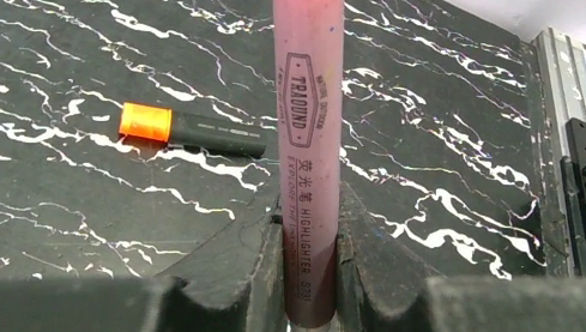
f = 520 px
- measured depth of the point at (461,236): 17 in.
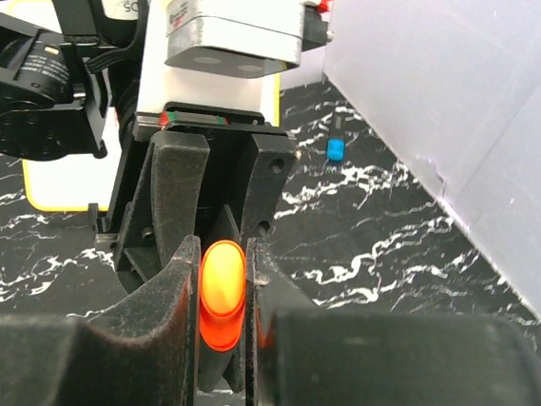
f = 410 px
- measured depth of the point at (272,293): 4 in.
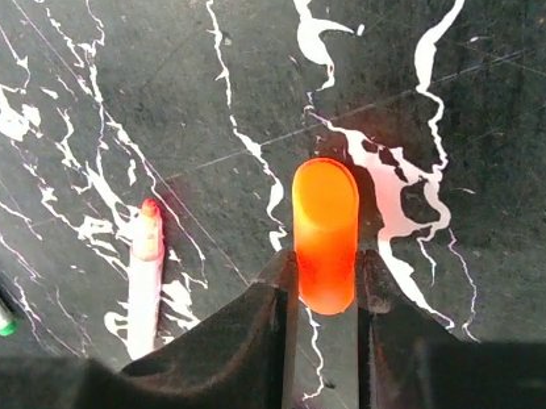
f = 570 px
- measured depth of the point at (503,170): 5 in.
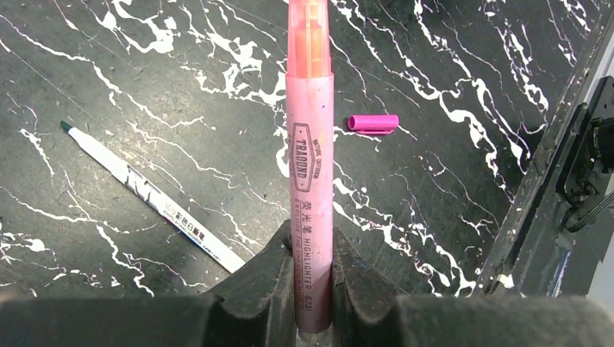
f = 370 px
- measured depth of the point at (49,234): 8 in.
